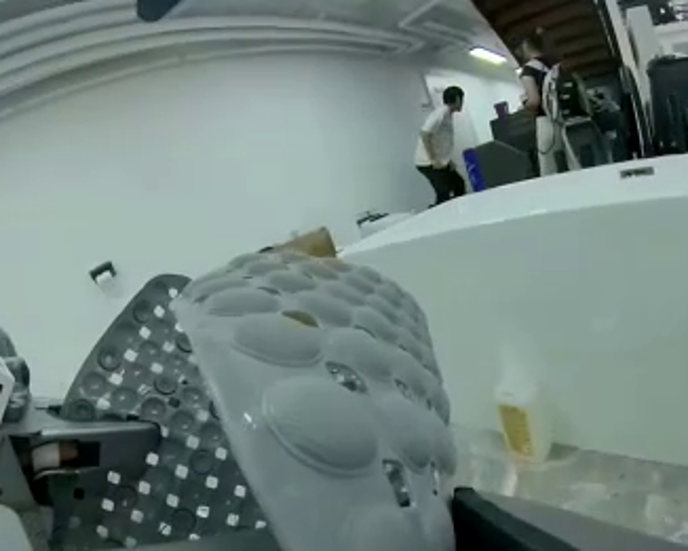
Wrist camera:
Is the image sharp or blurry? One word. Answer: Blurry
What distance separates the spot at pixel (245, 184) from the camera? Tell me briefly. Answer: I'd estimate 2.86m.
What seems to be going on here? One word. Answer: Cleaning
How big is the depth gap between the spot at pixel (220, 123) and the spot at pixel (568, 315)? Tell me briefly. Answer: Estimated 2.30m.
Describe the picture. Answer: A gripper holds a grey bumpy mat with holes in a white tub, with a yellow-labelled bottle nearby and two people in the background.
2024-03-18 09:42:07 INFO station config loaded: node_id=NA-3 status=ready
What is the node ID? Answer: NA-3
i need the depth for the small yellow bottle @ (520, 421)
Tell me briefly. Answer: 0.55m.
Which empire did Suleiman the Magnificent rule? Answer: The Ottoman Empire
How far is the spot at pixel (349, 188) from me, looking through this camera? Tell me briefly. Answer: It's roughly 3.47m from the lens.
